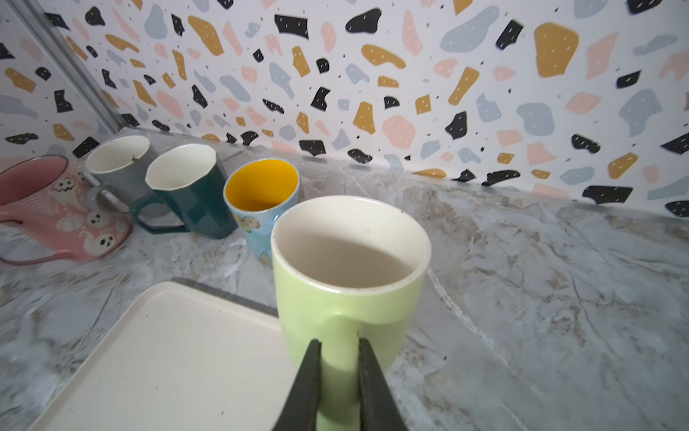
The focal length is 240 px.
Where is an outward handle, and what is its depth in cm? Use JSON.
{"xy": [92, 195], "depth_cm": 31.5}
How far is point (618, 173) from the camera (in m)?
0.355
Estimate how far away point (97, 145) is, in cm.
60.0
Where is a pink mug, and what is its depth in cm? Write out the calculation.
Position in the image: (58, 193)
Edge pixels: (60, 156), (66, 258)
Size in pixels = √((66 − 60)² + (258 − 156)²) = 102 px
Real size ≈ 12.7 cm
Distance from the camera = focal length × real size / size in pixels = 240 × 12.7 / 102 = 29.9 cm
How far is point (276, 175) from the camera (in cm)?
29.9
